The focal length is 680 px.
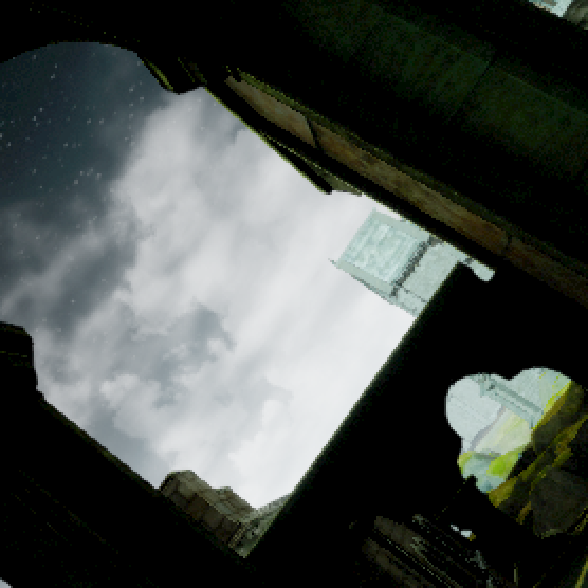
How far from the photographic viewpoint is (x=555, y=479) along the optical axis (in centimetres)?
1900

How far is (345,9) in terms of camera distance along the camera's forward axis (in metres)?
3.71

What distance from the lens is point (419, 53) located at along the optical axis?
11.8ft

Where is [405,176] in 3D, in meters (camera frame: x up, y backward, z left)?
(0.57, -3.92, -0.56)

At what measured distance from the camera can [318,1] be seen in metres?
3.75

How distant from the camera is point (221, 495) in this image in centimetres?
1475

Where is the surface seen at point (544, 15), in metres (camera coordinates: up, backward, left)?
(1.19, -3.50, -1.09)

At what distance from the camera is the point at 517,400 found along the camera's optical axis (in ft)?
174

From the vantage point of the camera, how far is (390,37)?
12.0ft

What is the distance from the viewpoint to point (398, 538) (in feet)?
47.6

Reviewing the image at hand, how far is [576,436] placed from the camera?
20.8 m
